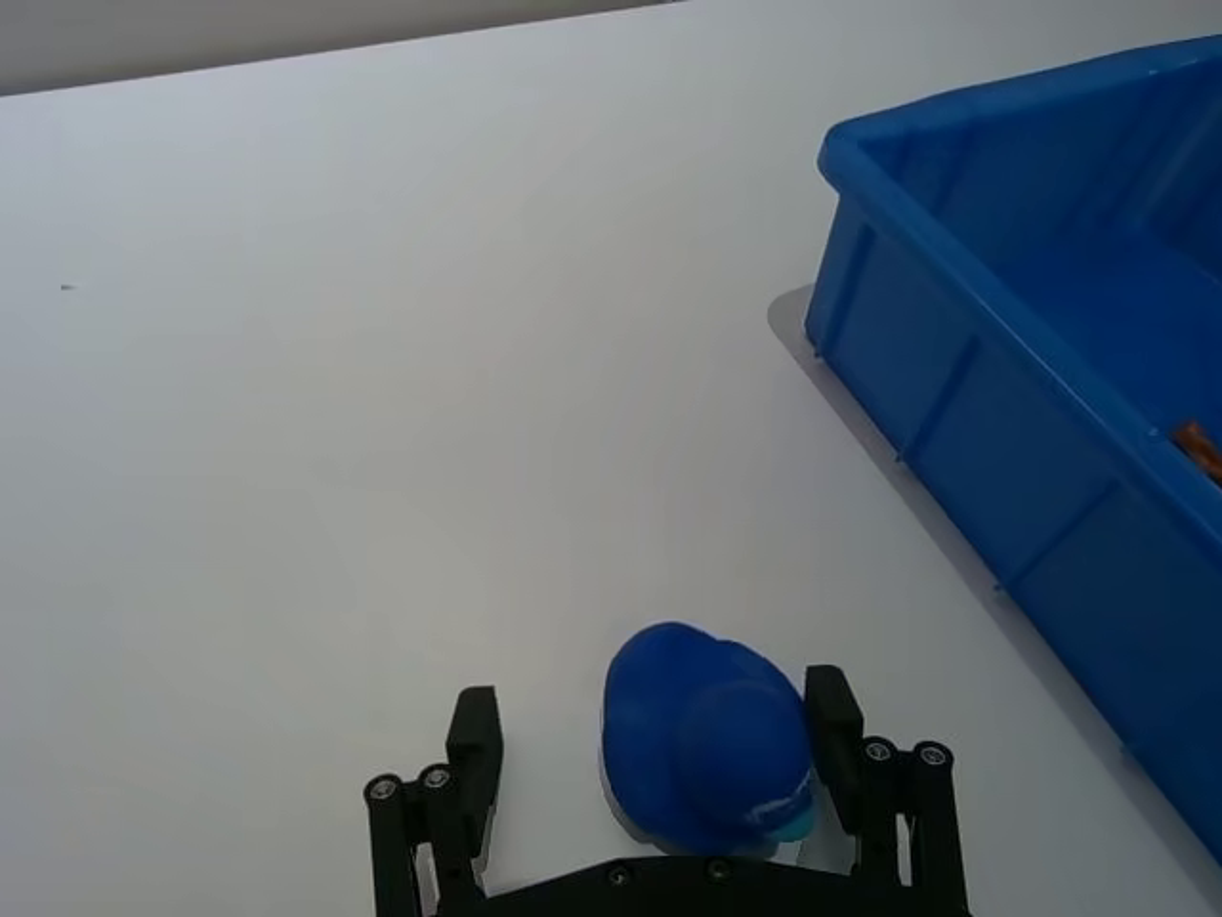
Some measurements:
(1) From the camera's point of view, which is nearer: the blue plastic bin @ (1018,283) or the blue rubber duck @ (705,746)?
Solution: The blue rubber duck.
